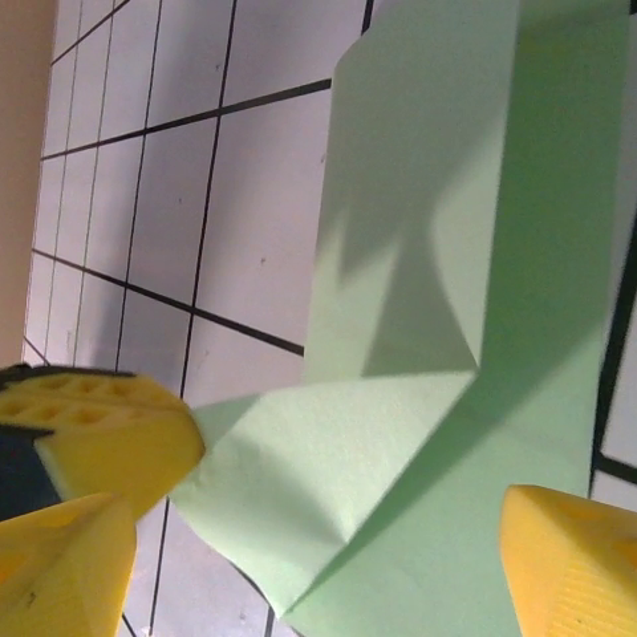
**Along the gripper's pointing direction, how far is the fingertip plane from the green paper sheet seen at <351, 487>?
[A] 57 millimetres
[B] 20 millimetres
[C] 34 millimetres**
C

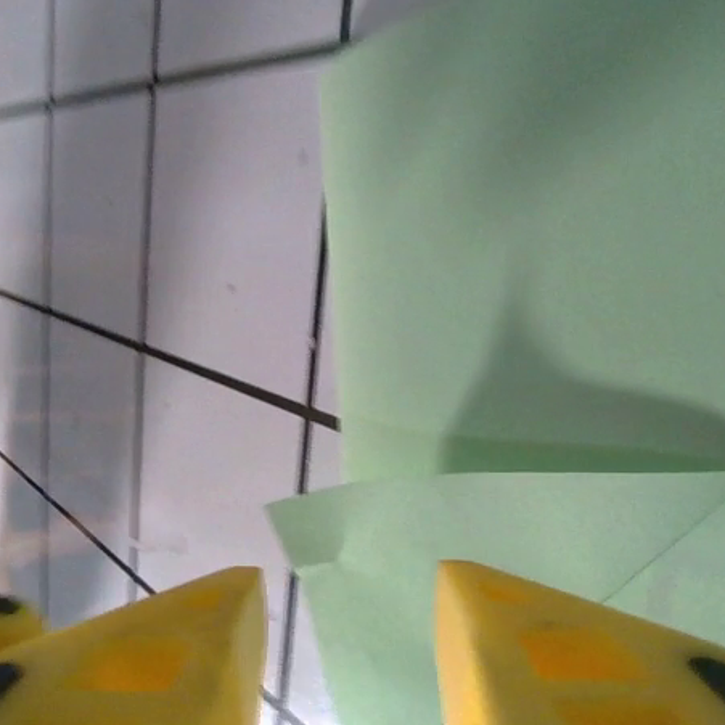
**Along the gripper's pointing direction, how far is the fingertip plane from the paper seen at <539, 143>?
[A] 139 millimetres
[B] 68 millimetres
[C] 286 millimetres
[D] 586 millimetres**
B

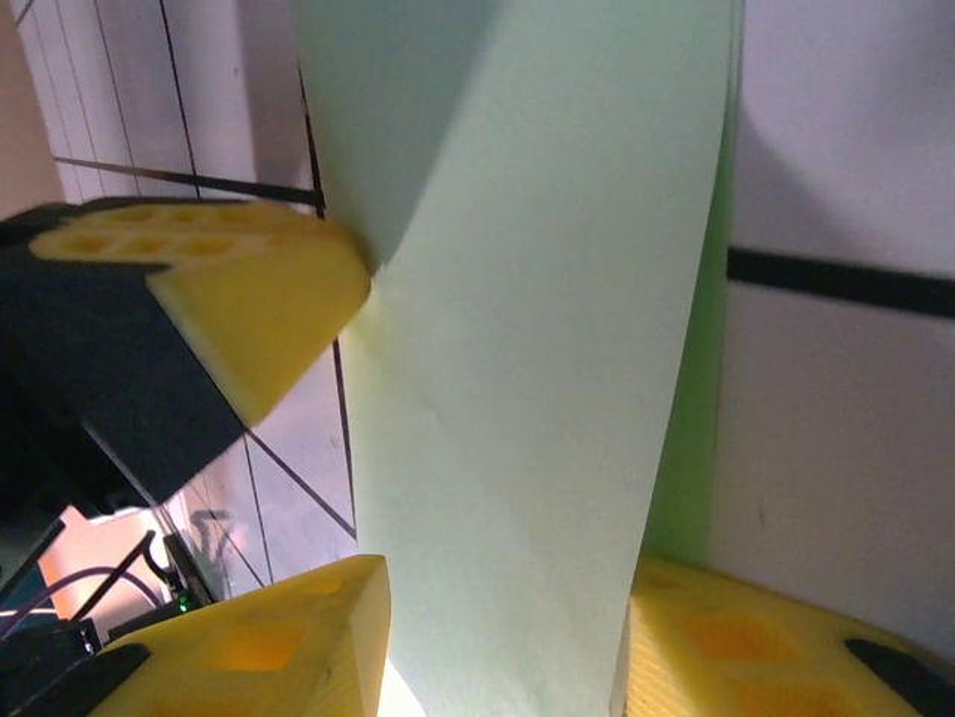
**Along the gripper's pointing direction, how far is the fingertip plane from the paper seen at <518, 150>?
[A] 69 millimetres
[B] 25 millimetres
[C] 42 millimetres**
B

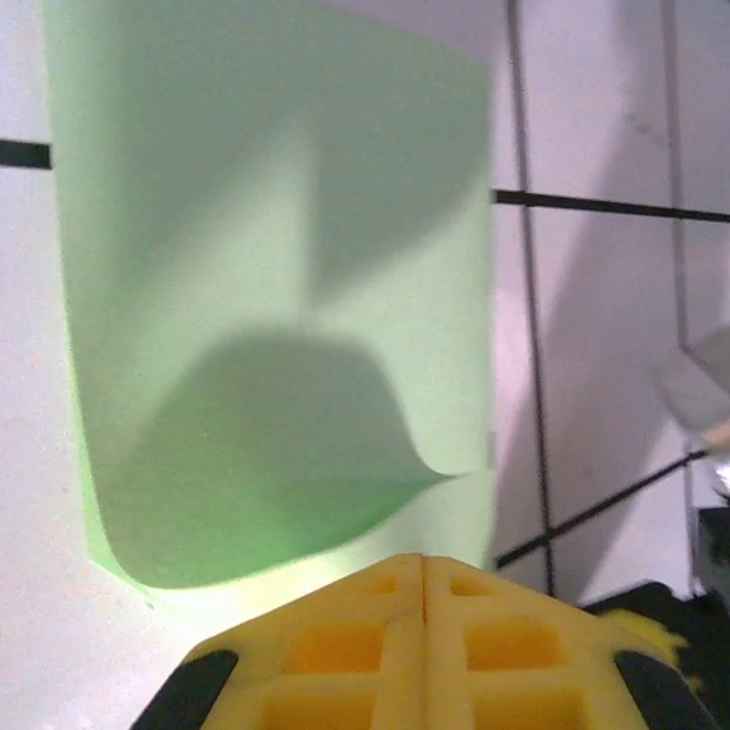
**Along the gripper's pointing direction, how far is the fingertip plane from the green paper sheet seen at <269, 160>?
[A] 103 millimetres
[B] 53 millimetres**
B

